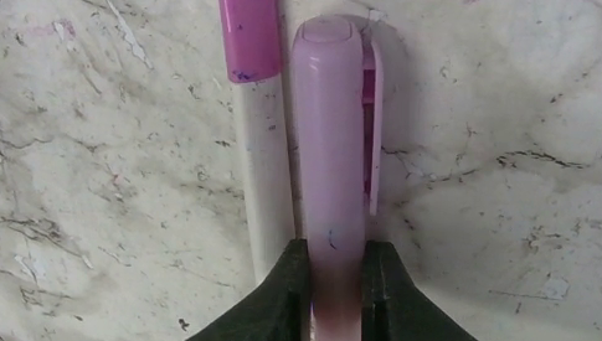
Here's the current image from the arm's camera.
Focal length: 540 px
* **the pink cap at column 247, row 8 depth from viewpoint:** 120 mm
* **the lilac pen at column 333, row 120 depth estimate:** 117 mm
* **pixel column 541, row 319 or pixel column 17, row 208 nearer camera:** pixel column 541, row 319
* **pixel column 571, row 278 distance from lens:** 128 mm
* **camera depth of pixel column 81, row 254:** 205 mm
* **camera range to pixel column 485, row 143:** 121 mm
* **pixel column 273, row 284 range from camera:** 108 mm
